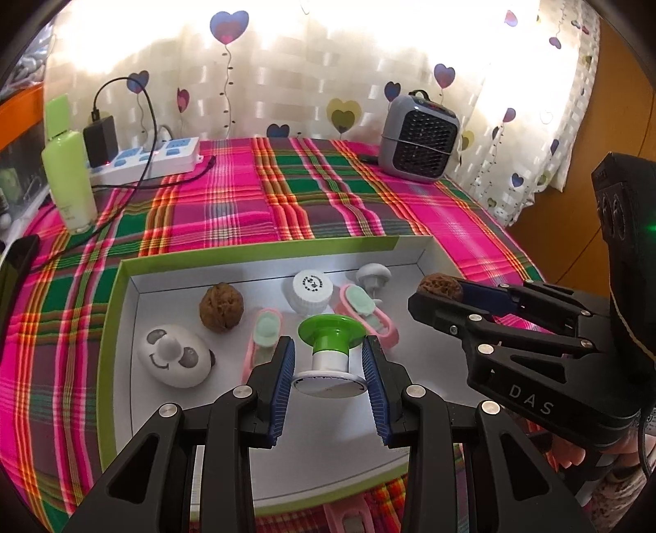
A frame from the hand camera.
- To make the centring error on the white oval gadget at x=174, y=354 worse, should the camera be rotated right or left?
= right
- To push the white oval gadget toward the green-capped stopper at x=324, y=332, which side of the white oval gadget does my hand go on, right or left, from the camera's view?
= left
